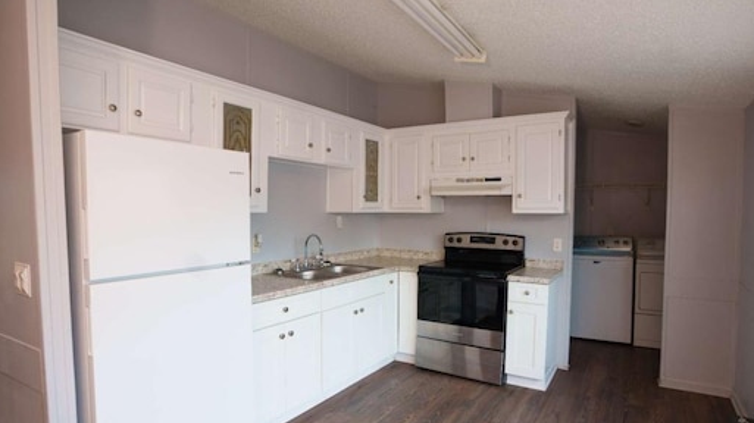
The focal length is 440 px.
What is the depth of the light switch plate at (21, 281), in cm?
161.2
